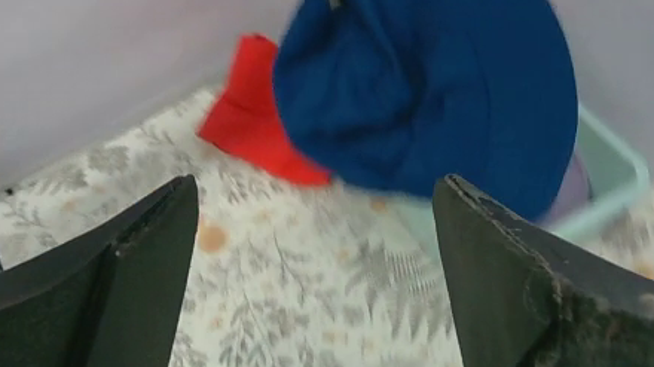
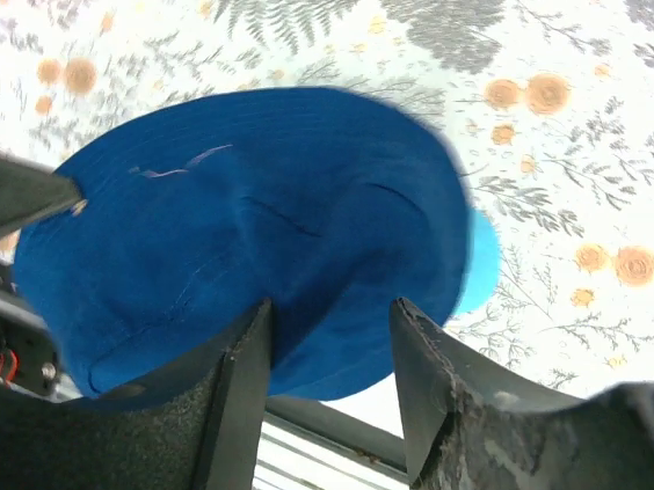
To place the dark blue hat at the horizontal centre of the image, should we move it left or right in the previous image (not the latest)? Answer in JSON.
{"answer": "left"}
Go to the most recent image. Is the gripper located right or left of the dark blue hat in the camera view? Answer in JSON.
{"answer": "right"}
